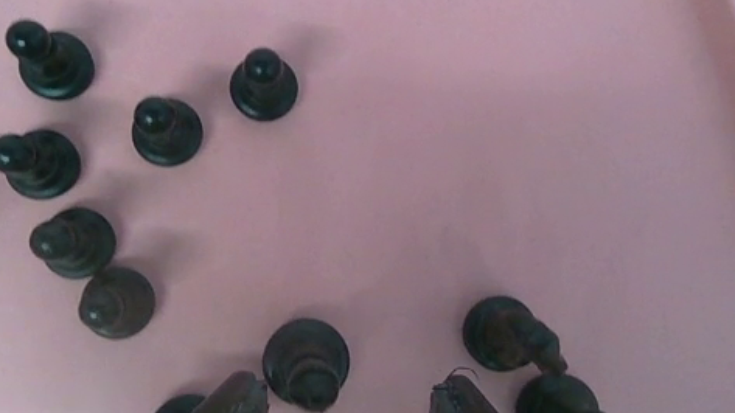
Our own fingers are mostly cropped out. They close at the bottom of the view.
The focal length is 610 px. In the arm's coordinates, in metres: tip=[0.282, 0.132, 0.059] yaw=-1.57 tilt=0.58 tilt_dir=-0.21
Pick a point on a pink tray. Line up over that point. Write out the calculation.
Pink tray: pixel (504, 10)
Where the gripper would land: (344, 390)
Offset right in the picture ≈ 0.044 m
Offset up in the picture ≈ 0.088 m
Picture right, in the arm's axes = (cos(yaw), sin(yaw)) = (cos(-1.57), sin(-1.57)) = (0.001, -1.000)
Picture up, in the arm's axes = (-sin(yaw), cos(yaw)) = (1.000, 0.001)
Move = offset right × picture right + offset up × picture up = 0.044 × (0.001, -1.000) + 0.088 × (1.000, 0.001) = (0.088, -0.044) m
Target = tip + move = (0.282, 0.132) + (0.088, -0.044) = (0.370, 0.088) m
Distance to move = √(0.088² + (-0.044)²) = 0.098 m
Lined up before moving (within 0.02 m)? 0.098 ≥ 0.02, so no
